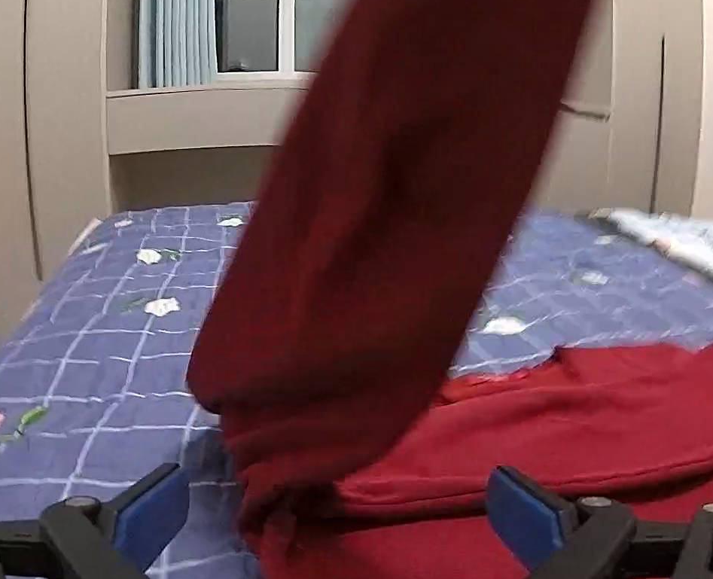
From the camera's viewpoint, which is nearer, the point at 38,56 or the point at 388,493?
the point at 388,493

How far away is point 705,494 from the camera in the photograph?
0.268m

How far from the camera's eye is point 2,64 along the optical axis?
142.5cm

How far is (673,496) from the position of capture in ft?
0.890

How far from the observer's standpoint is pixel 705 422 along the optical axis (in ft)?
1.072

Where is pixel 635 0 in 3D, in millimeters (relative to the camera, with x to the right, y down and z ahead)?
(1130, -1193, 1840)

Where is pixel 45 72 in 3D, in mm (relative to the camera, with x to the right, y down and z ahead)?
(-968, -708, 1474)

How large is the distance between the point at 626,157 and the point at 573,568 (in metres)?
2.297

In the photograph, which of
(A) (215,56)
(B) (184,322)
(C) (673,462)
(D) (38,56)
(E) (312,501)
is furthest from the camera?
(A) (215,56)

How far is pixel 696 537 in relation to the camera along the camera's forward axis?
0.245ft

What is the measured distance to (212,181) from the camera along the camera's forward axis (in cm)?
182.2

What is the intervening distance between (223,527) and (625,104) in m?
2.224

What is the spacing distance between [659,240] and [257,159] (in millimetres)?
1272

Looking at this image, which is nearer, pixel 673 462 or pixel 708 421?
pixel 673 462

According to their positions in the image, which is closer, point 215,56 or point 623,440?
point 623,440

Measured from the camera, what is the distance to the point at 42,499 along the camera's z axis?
10.08 inches

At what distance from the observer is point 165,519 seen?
0.372ft

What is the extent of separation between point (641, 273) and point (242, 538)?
27.15 inches

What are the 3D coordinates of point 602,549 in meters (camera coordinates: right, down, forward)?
(0.040, 0.041, 0.076)

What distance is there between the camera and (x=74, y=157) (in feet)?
5.170

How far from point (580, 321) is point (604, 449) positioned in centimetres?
27.3

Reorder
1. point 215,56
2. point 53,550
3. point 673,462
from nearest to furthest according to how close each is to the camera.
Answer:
point 53,550, point 673,462, point 215,56

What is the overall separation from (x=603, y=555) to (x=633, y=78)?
2.332 m
